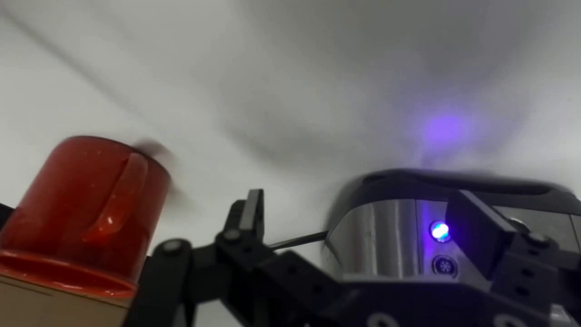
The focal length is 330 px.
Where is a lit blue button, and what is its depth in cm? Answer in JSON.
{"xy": [440, 231], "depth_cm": 16.3}
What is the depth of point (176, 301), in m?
0.085
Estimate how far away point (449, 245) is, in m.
0.159
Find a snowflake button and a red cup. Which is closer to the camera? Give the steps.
Snowflake button: pixel (445, 265), depth ≈ 15.4 cm
Red cup: pixel (86, 205), depth ≈ 18.3 cm
Depths: 15.4 < 18.3
Closer: snowflake button
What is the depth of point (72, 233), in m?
0.174
